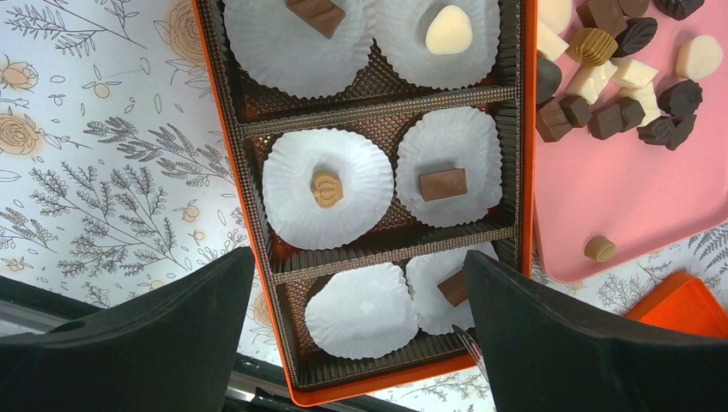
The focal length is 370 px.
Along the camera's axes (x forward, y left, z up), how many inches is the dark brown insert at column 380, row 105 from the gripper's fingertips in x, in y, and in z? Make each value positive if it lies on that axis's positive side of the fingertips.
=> [3.5, -0.5, 3.4]
